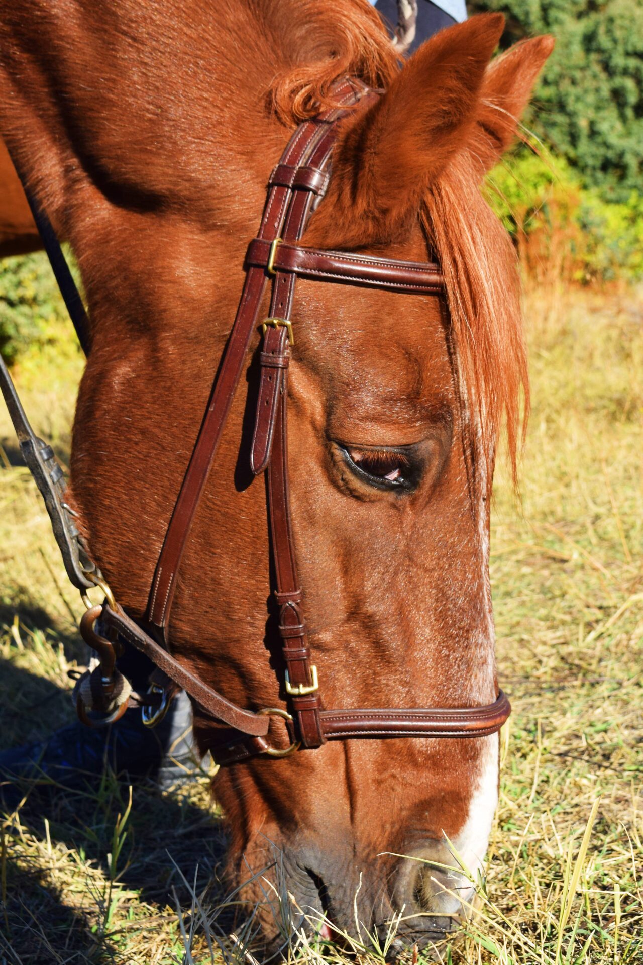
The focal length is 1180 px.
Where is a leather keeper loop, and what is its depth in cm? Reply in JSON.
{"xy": [299, 179], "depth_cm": 82.4}
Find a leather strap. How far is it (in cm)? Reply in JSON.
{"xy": [229, 374], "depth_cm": 83.9}
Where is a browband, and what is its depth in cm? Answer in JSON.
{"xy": [344, 267], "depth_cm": 82.2}
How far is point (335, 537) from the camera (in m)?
0.848
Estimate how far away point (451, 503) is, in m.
0.851
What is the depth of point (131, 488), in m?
0.886
